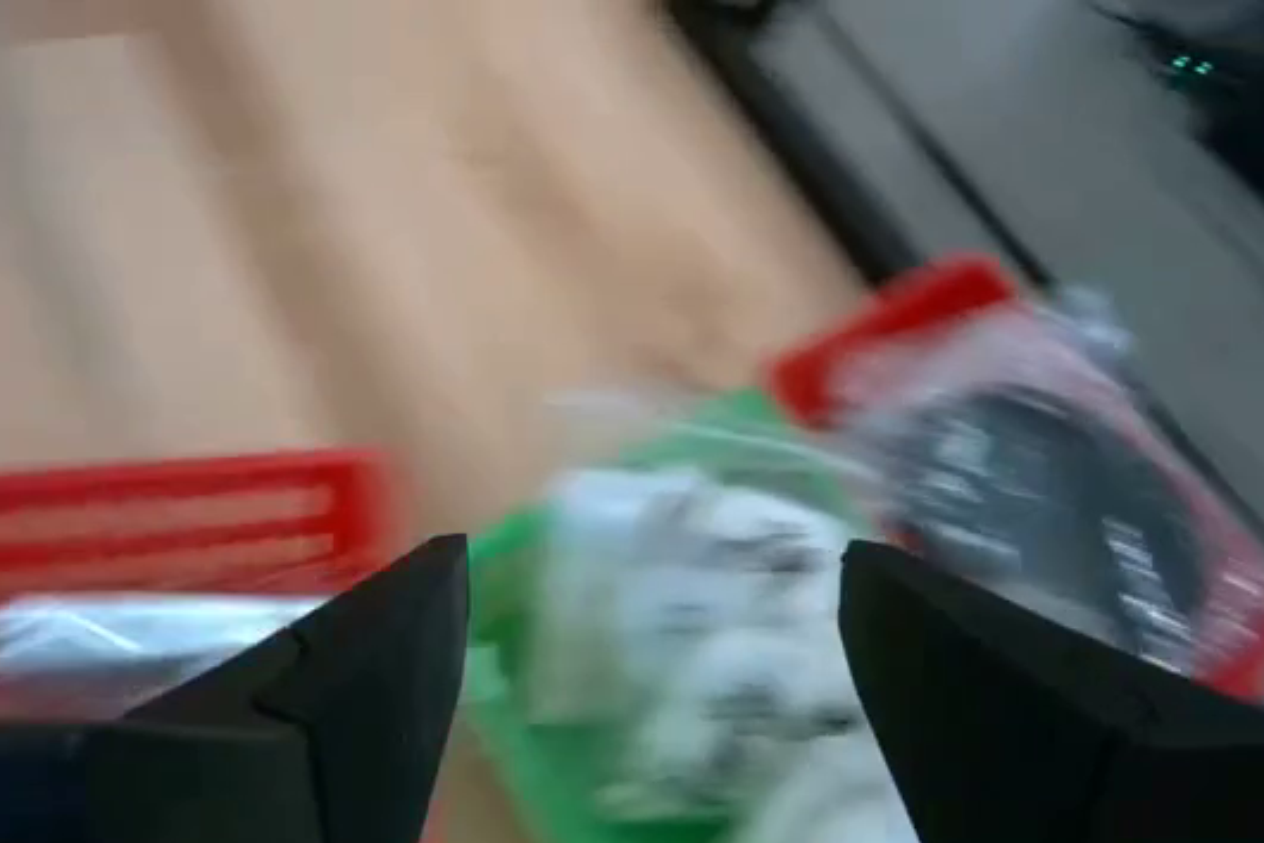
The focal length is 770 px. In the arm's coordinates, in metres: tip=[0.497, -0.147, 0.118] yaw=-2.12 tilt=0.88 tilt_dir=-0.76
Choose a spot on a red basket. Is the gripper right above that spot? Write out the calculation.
Red basket: at (82, 560)
Where the gripper would land: (525, 689)
Error right in the image ≈ -0.107 m
Error up in the image ≈ 0.024 m
Image right, in the arm's axes = (cos(yaw), sin(yaw)) = (cos(-2.12), sin(-2.12)) = (-0.522, -0.853)
Image up, in the arm's axes = (-sin(yaw), cos(yaw)) = (0.853, -0.522)
Move = error right × image right + error up × image up = -0.107 × (-0.522, -0.853) + 0.024 × (0.853, -0.522) = (0.076, 0.079) m
New position = tip + move = (0.497, -0.147) + (0.076, 0.079) = (0.573, -0.068) m
Length of the move = √(0.076² + 0.079²) = 0.110 m
Lined up (within 0.02 m)? 0.110 ≥ 0.02, so no
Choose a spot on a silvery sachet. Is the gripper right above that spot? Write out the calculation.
Silvery sachet: at (120, 641)
Where the gripper would land: (525, 689)
Error right in the image ≈ -0.100 m
Error up in the image ≈ 0.009 m
Image right, in the arm's axes = (cos(yaw), sin(yaw)) = (cos(-2.12), sin(-2.12)) = (-0.522, -0.853)
Image up, in the arm's axes = (-sin(yaw), cos(yaw)) = (0.853, -0.522)
Move = error right × image right + error up × image up = -0.100 × (-0.522, -0.853) + 0.009 × (0.853, -0.522) = (0.060, 0.081) m
New position = tip + move = (0.497, -0.147) + (0.060, 0.081) = (0.557, -0.066) m
Length of the move = √(0.060² + 0.081²) = 0.101 m
Lined up (within 0.02 m)? 0.101 ≥ 0.02, so no
